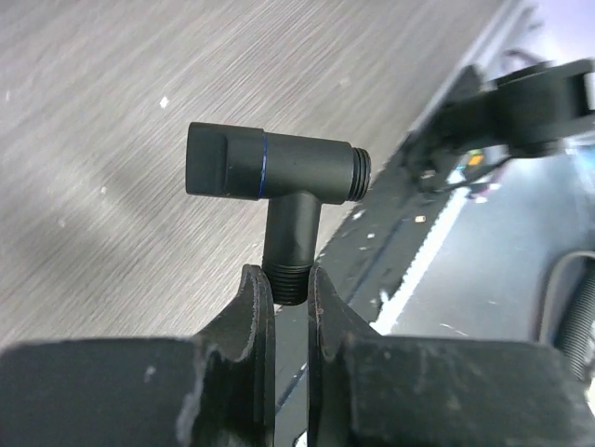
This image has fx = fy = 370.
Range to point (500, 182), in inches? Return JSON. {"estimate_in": 20.6}
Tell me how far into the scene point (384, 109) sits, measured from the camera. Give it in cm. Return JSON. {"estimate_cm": 39.7}
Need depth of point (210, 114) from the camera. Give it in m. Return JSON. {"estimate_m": 0.293}
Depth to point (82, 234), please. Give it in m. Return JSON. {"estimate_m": 0.246}
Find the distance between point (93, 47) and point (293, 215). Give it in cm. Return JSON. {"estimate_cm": 21.8}
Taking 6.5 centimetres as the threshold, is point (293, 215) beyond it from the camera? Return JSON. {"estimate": true}
